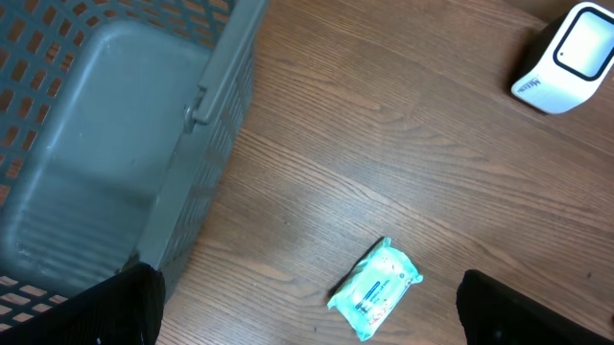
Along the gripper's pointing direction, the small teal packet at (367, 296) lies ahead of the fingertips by 0.233 meters.
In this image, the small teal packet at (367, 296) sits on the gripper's right.
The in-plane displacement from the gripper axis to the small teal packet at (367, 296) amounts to 0.080 meters right and 0.261 meters down.
